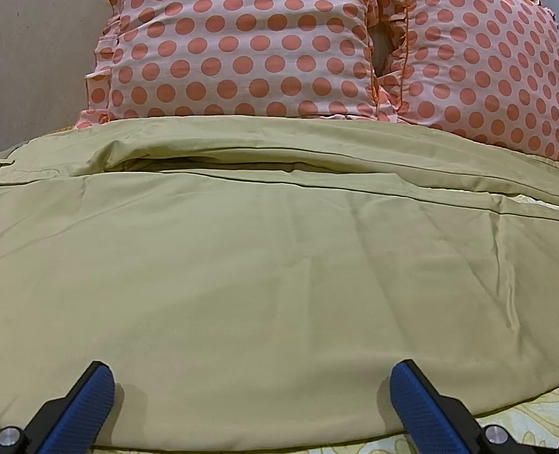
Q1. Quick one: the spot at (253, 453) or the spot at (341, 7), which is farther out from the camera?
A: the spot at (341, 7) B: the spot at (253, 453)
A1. A

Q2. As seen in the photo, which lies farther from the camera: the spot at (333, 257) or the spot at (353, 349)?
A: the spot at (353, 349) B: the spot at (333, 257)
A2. B

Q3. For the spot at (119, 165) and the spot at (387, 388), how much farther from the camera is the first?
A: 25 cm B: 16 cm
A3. B

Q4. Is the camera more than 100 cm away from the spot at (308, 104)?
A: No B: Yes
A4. A

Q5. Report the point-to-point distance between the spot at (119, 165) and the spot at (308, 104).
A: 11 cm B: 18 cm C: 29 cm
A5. C

